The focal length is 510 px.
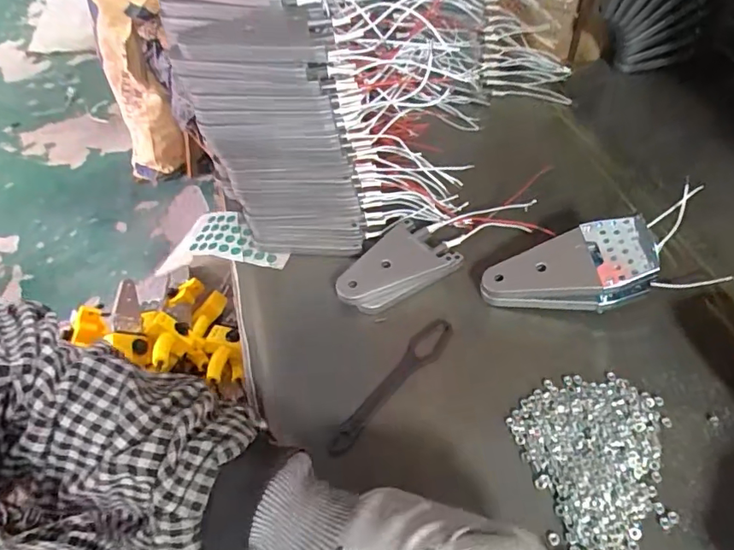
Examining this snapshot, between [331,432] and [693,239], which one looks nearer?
[331,432]

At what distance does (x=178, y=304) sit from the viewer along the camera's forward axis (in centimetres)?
146.4

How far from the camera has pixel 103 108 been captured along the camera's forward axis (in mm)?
2418

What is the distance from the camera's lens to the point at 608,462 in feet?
1.14

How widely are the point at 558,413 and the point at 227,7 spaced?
0.40 m

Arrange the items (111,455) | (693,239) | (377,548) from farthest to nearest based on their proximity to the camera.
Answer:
(693,239)
(111,455)
(377,548)

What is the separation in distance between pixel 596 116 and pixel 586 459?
1.564ft

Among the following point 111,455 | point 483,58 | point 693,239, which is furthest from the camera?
point 483,58

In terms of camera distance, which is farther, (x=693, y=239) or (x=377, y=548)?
(x=693, y=239)

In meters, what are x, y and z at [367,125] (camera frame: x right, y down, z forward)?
(0.001, -0.129, 0.442)

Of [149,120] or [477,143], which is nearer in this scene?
[477,143]

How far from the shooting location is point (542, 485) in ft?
1.14

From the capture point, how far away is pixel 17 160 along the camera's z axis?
232.6 cm

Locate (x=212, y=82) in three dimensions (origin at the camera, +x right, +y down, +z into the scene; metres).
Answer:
(-0.111, -0.140, 0.380)

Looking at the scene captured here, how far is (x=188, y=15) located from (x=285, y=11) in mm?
91

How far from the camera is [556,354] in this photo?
0.42 metres

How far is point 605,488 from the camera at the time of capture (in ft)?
1.11

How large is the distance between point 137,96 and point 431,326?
1692 mm

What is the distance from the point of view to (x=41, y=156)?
2.32 metres

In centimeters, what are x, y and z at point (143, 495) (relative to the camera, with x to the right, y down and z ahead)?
(-13.1, 13.0, 31.1)

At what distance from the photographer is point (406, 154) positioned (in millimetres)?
465

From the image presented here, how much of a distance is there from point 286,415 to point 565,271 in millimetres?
254

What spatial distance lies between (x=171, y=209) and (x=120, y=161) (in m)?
0.46
